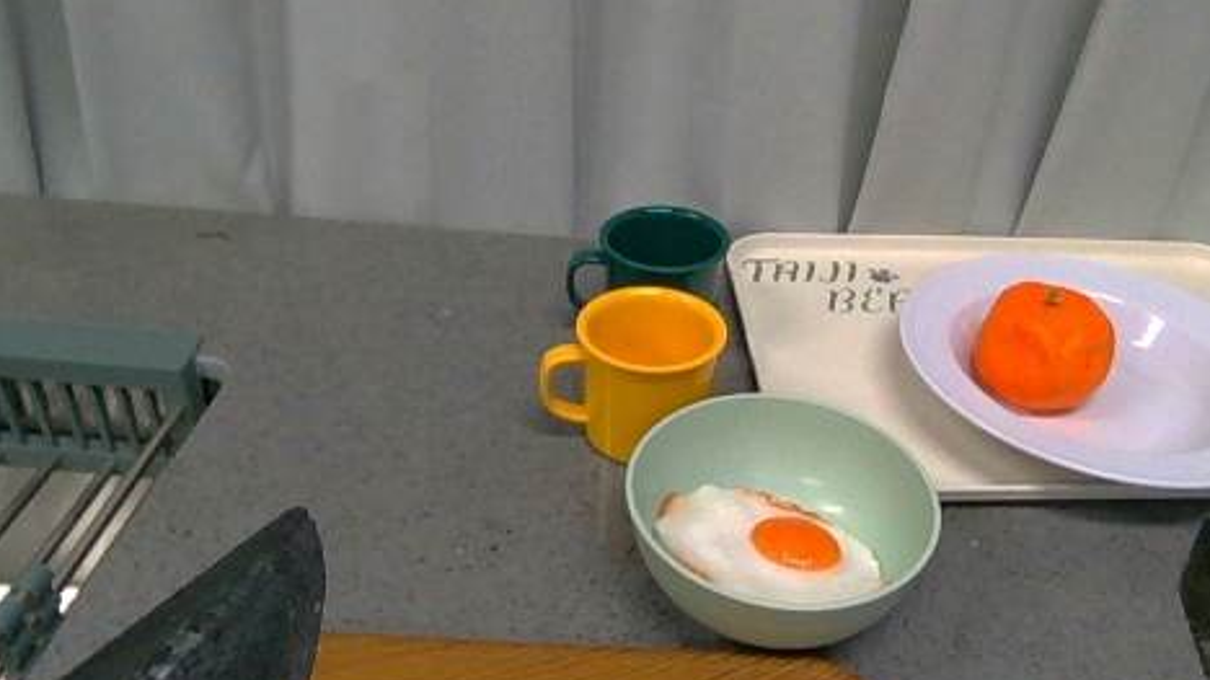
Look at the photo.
Q: which is tinier in reality, the orange seen at (1045,345) or the green bowl seen at (810,453)?
A: orange
Q: Down or up: in the picture, where is the orange seen at (1045,345) compared with the green bowl seen at (810,453)?
A: up
Q: Which way across the photo must the green bowl seen at (810,453) be dragged so that it reaches the plate seen at (1200,407)? Answer right or left.
A: right
